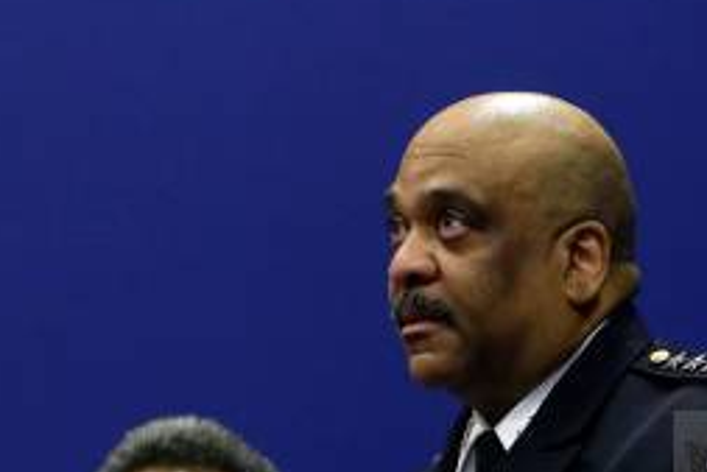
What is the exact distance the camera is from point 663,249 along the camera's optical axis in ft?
28.5

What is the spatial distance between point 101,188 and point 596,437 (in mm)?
3344

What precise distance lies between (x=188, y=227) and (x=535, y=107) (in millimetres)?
2867

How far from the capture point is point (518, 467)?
574cm

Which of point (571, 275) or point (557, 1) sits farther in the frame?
point (557, 1)

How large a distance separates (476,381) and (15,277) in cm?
311

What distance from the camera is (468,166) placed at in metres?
6.02

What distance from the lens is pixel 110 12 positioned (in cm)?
910

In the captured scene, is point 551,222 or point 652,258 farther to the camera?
point 652,258

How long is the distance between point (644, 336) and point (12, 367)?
9.92 feet

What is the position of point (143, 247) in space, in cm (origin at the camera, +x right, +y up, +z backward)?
(-34, -2, -897)

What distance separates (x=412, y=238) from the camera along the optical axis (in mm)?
6036

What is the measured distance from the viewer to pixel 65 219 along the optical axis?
9.00m

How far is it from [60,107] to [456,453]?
3.09m

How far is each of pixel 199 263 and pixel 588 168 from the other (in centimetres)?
290

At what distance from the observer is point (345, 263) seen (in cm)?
888

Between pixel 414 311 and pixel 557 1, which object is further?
pixel 557 1

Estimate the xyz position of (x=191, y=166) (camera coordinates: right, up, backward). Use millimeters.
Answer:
(-261, 113, -8990)

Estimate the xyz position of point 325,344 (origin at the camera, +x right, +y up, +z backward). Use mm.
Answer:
(-44, -173, -8840)

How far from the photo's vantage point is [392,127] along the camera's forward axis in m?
8.88

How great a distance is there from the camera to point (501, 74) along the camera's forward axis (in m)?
8.85
